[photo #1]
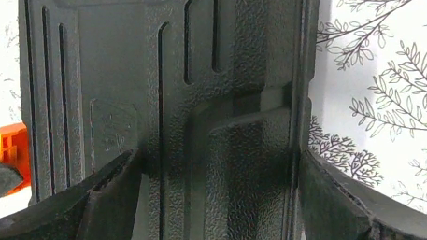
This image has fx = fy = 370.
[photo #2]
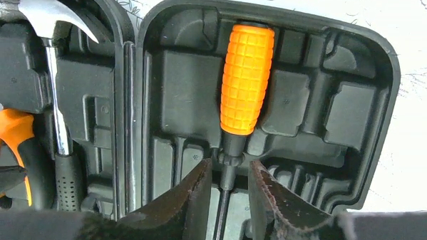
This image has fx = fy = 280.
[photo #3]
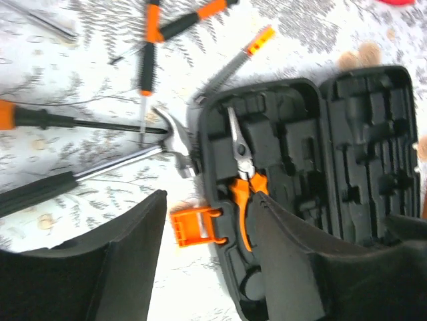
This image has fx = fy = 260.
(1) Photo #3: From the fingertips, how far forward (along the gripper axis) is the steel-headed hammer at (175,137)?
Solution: Close to 9.3 centimetres.
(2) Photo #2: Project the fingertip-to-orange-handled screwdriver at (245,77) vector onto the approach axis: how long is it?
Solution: About 3.9 centimetres.
